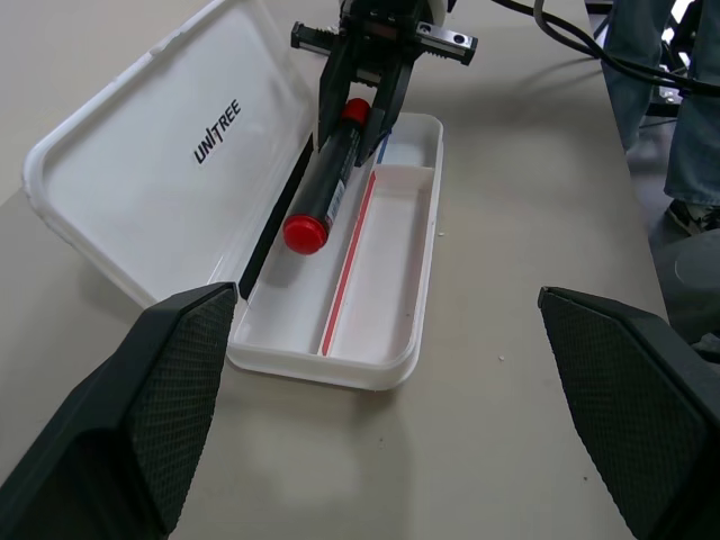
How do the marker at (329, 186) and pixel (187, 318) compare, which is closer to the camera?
pixel (187, 318)

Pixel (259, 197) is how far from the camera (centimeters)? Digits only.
28.5

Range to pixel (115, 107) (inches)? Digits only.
7.7

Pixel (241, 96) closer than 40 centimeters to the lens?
Yep

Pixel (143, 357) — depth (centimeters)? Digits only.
6.6

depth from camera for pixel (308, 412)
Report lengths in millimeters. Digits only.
205

